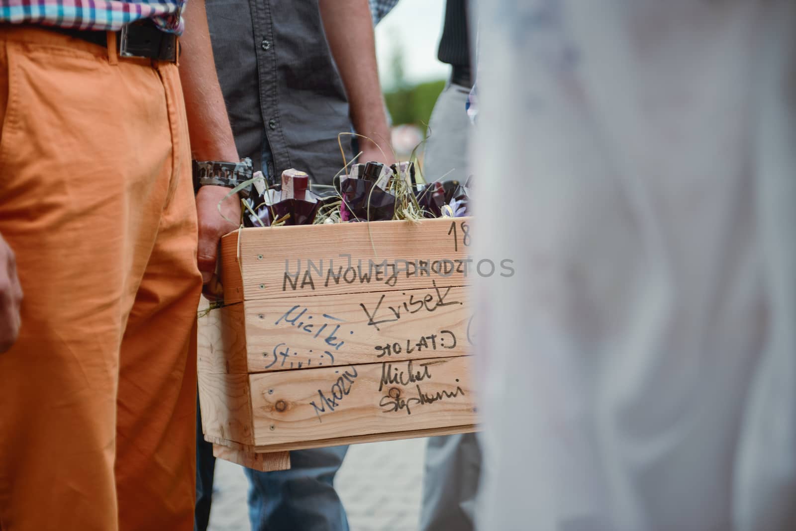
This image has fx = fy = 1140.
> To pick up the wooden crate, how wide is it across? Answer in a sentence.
The wooden crate measures 0.38 m across.
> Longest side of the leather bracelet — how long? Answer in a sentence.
Tip to tip, the leather bracelet measures about 0.08 m.
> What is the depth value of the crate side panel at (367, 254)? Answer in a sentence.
Looking through the camera, the crate side panel at (367, 254) is about 1.51 m away.
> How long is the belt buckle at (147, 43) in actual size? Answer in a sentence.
The span of the belt buckle at (147, 43) along its longest direction is 0.07 m.
